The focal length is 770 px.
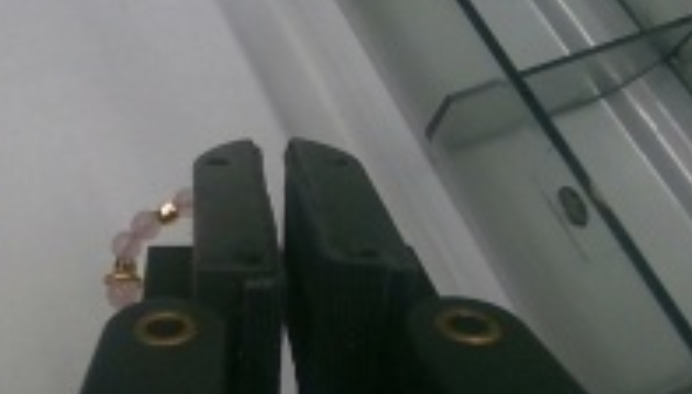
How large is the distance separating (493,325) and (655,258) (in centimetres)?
10.9

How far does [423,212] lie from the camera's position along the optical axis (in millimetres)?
164

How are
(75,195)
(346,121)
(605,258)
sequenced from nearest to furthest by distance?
(605,258), (75,195), (346,121)

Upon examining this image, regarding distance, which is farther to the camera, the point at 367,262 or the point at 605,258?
the point at 605,258

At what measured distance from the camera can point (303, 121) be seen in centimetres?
16.7

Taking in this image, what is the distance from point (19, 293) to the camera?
13.6cm

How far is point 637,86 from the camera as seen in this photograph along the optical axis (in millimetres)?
185

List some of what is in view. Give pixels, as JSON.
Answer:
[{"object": "small bead bracelet", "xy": [142, 240]}]

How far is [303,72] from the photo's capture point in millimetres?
172

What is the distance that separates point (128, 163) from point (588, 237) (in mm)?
86

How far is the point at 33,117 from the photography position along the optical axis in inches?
5.96

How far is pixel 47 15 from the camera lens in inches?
6.41

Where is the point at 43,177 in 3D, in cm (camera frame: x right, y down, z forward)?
(-6.1, -0.4, 14.7)

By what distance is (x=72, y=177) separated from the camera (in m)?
0.148

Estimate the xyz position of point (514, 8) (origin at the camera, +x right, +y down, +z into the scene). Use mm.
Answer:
(39, -45, 190)

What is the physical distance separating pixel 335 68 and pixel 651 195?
0.232ft

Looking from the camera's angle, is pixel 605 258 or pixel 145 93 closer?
pixel 605 258
